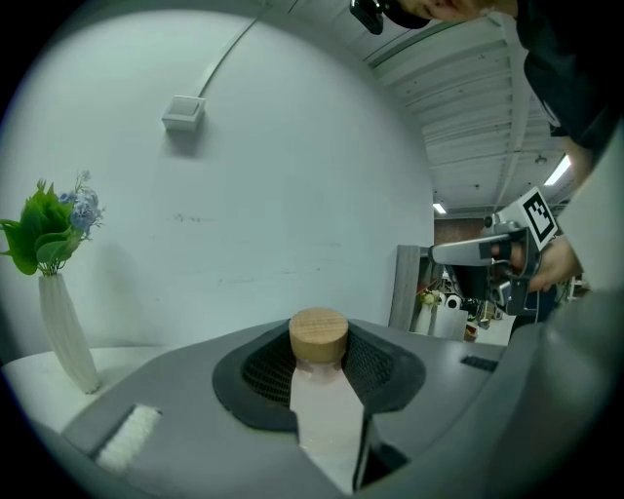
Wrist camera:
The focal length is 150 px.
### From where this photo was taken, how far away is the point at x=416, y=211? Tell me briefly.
Somewhere near 99.6 centimetres.

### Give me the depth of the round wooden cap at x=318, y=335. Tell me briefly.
Somewhere near 8.6 centimetres.

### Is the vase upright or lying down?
Upright

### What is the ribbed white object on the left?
It is a vase holding greenery and blue flowers.

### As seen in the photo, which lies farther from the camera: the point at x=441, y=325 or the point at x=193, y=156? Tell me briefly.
The point at x=441, y=325, I'd say.

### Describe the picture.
A fisheye view shows a gripper holding a wooden-topped bottle-like container, with a flower vase on the left, a white wall behind, and a person holding a device with a square black-and-white marker on the right.

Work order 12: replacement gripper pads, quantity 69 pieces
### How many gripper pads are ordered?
The work order lists 69 pieces.

